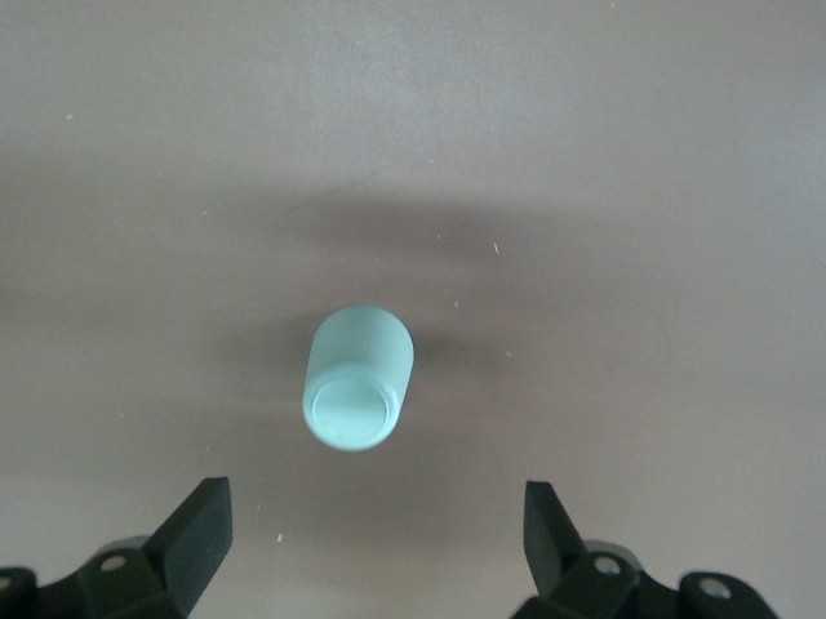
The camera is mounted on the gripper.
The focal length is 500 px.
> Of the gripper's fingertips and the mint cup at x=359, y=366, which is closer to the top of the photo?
the mint cup at x=359, y=366
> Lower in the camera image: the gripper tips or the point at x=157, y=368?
the gripper tips
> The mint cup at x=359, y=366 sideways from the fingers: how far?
0.020 meters left
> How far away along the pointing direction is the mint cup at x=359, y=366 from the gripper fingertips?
about 0.125 meters
